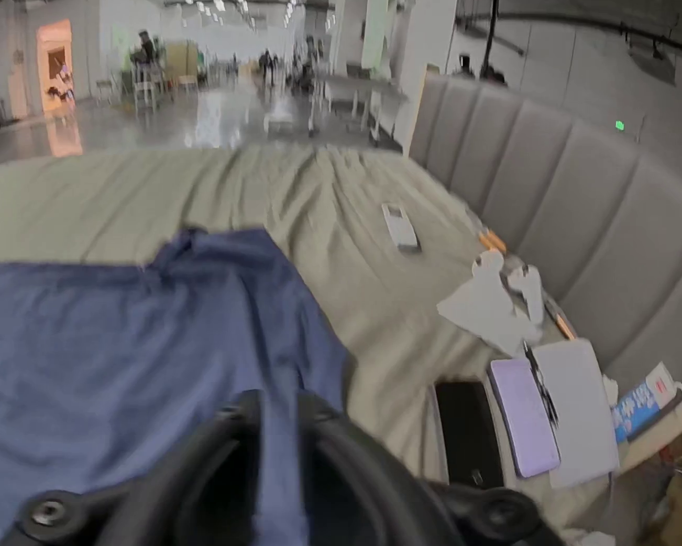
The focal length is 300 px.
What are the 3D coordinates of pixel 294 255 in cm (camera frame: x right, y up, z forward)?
(-7.4, 2.7, 47.3)

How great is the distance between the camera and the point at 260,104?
430.1cm

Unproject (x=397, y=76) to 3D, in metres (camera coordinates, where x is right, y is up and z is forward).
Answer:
(0.766, 2.284, 3.010)

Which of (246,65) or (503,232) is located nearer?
(503,232)

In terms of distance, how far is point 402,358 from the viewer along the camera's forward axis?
14.17 inches

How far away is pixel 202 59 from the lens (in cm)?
492.9

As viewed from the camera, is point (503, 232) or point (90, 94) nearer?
point (503, 232)

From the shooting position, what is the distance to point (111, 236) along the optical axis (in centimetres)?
41.7

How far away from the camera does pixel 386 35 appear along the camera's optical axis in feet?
9.83

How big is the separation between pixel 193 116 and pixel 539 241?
169.08 inches

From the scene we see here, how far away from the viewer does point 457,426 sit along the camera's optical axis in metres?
0.29

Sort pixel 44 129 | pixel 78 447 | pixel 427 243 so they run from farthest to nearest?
1. pixel 44 129
2. pixel 427 243
3. pixel 78 447

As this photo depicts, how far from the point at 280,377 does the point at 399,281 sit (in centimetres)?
25.2

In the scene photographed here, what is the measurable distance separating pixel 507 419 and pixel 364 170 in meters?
0.74

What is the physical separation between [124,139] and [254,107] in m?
2.22

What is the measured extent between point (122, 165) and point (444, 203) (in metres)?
0.92

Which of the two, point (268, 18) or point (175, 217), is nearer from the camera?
point (175, 217)

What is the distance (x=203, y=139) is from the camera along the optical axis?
260.9cm

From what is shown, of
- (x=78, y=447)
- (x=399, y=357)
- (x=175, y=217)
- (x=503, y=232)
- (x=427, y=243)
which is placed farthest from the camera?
(x=503, y=232)

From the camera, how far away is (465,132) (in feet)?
2.40

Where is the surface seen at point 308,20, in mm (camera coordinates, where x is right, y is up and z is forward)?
(-416, 5551, 5006)

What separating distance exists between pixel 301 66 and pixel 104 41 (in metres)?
4.57

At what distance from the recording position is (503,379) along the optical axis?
35.5cm
